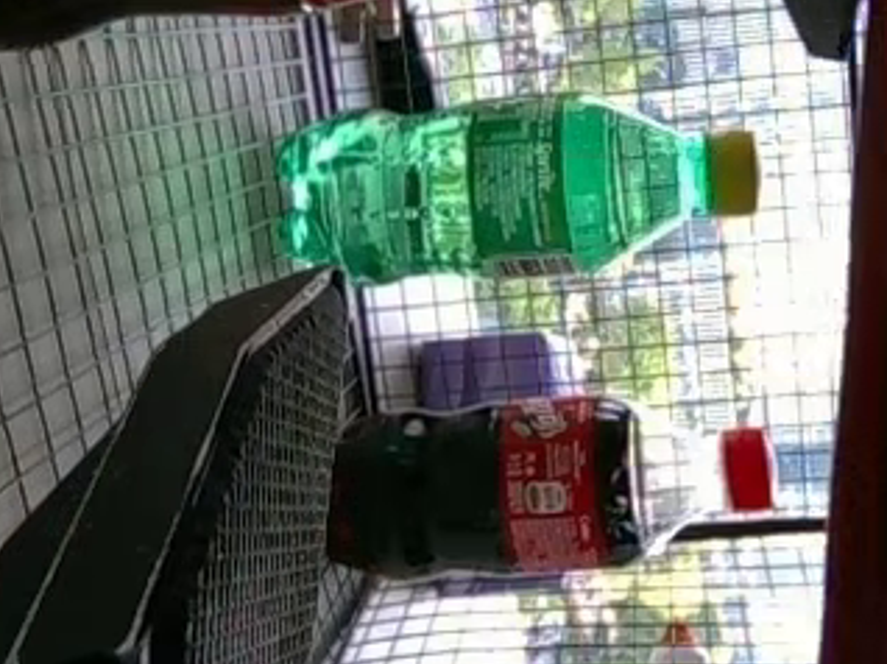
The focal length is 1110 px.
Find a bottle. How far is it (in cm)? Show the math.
Pixel: (534, 185)
Edges: (291, 202), (756, 171)
Apparent span = √((756 - 291)² + (202 - 171)²) = 466 px
True span ≈ 15.6 cm
Distance from the camera = focal length × true span / apparent span = 1110 × 15.6 / 466 = 37.2 cm
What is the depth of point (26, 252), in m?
0.239
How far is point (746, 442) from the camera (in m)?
0.395
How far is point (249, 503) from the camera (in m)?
0.073
